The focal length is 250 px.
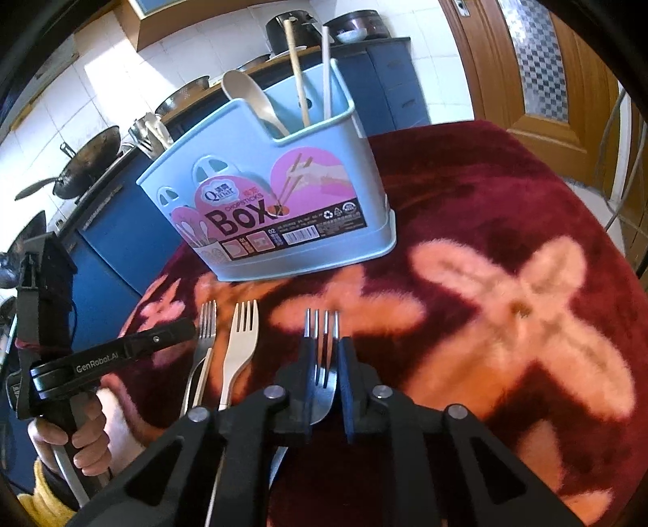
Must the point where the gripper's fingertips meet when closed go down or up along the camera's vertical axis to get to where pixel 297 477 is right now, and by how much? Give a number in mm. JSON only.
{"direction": "down", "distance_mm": 62}

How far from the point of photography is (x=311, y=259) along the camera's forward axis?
0.197 metres

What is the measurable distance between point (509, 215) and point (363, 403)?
0.184 metres

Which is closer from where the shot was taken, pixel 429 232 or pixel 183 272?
pixel 429 232

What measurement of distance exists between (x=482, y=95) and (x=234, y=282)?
1.450m

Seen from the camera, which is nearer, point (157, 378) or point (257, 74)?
point (157, 378)

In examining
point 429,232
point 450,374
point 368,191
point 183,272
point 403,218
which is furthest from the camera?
point 183,272

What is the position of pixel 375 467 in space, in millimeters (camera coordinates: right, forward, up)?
(23, 88, -84)

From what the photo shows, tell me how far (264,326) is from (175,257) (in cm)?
29.0

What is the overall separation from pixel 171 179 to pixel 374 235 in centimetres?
16.2

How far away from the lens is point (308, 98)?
0.150m

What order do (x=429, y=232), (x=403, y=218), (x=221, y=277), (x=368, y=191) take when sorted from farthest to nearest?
(x=221, y=277) > (x=403, y=218) > (x=429, y=232) > (x=368, y=191)

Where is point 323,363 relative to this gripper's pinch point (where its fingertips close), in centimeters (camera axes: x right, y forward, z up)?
(-0.2, 0.2, -0.8)

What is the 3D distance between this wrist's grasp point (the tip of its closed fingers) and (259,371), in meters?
0.052

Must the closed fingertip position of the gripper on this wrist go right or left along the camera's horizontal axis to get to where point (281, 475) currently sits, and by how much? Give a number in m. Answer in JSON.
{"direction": "left", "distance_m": 0.023}

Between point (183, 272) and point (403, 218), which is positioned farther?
point (183, 272)

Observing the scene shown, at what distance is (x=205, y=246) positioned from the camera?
0.208 m

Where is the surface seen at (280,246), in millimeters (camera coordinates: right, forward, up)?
(-35, 191, 28)

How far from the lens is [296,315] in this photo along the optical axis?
0.559ft

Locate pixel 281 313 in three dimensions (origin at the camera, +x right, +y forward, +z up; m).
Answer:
(-0.032, 0.178, -0.023)

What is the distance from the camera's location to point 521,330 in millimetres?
99

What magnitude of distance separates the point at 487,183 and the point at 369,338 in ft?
0.620

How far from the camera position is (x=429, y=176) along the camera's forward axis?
0.753 feet

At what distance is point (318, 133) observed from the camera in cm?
12.2

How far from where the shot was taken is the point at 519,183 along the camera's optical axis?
0.172 m

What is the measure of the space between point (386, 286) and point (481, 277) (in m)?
0.064

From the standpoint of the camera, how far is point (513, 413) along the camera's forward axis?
0.075m
